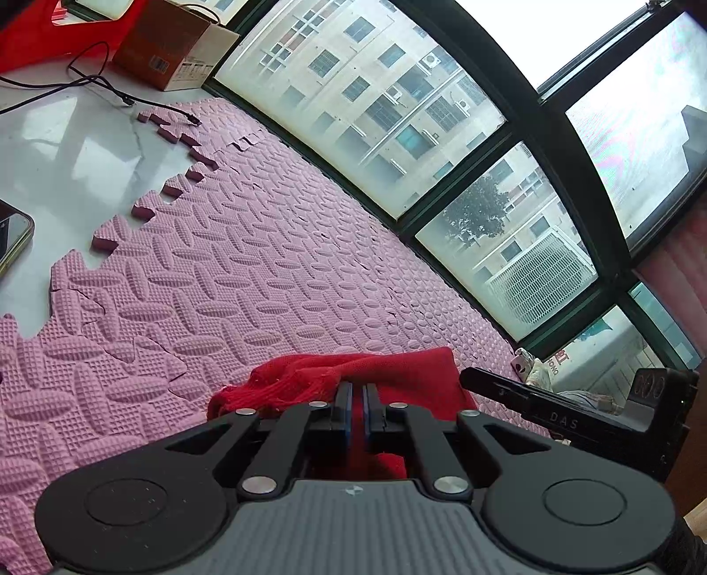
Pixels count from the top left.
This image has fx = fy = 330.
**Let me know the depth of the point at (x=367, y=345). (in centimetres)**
32.6 cm

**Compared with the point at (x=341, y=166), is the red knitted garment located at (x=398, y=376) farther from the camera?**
no

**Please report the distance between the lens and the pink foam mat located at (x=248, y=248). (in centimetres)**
28.4 cm

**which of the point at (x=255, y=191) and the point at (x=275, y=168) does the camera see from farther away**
the point at (x=275, y=168)

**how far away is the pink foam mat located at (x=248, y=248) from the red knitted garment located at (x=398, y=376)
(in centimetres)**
18.0 cm

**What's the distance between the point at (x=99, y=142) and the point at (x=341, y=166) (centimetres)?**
54.9 cm

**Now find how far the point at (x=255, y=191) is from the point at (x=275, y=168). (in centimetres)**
11.6 cm

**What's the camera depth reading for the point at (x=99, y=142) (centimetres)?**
21.5 cm

